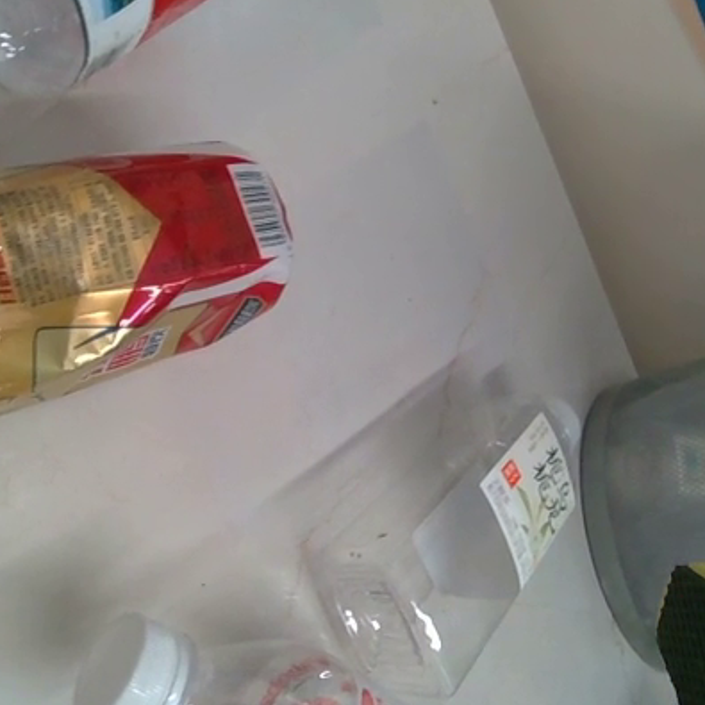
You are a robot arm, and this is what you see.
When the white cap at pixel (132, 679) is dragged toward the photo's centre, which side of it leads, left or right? right
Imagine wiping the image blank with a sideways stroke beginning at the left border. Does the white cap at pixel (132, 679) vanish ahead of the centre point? yes
